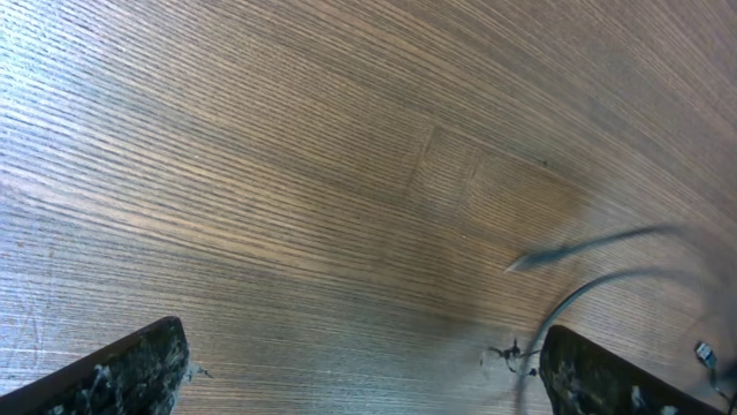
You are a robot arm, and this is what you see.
1. Of the two, the spot at <346, 28> and the spot at <534, 229>, which one is farther back? Tell me briefly.
The spot at <534, 229>, I'd say.
2. From where the camera stands, is the spot at <109, 88> or the spot at <423, 19> closer? Tell me briefly.
The spot at <109, 88>, by the look of it.
3. Distance of the spot at <652, 160> from the lens? Tell me briefly.
Maybe 28.8 cm.
4. Find the depth of the spot at <689, 179>. Answer in a sentence.
I'd estimate 31.2 cm.
5. What's the distance between the spot at <30, 58> and the spot at <423, 19>? Tell me briefly.
Roughly 16.7 cm.
6. How far from the camera would you say the spot at <30, 58> is? Tell me briefly.
13.5 cm, roughly.
